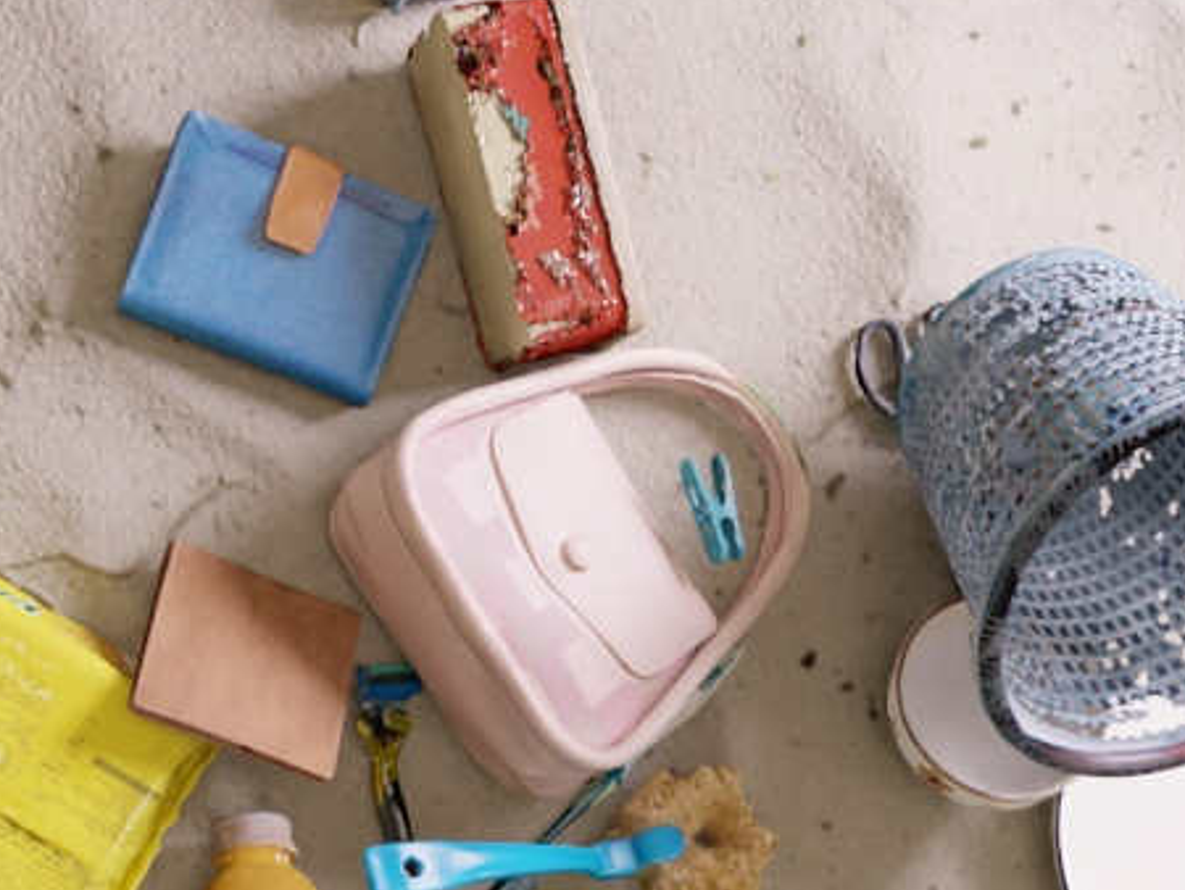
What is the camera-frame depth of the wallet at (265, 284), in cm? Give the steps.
Opposite edges: (149, 209), (406, 309)
True size across the view: about 13.4 cm
Apparent size = sqrt((406 - 149)^2 + (309 - 209)^2) = 276 px
Focal length: about 2420 px
Distance = focal length * true size / apparent size = 2420 * 13.4 / 276 = 117.5 cm
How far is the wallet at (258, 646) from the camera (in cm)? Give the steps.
Opposite edges: (149, 623), (351, 698)
True size across the view: about 10.2 cm
Apparent size = sqrt((351 - 149)^2 + (698 - 623)^2) = 215 px
Distance = focal length * true size / apparent size = 2420 * 10.2 / 215 = 114.8 cm
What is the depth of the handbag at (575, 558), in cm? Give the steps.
Opposite edges: (409, 663), (771, 410)
True size across the view: about 22.0 cm
Apparent size = sqrt((771 - 409)^2 + (663 - 410)^2) = 442 px
Distance = focal length * true size / apparent size = 2420 * 22.0 / 442 = 120.5 cm
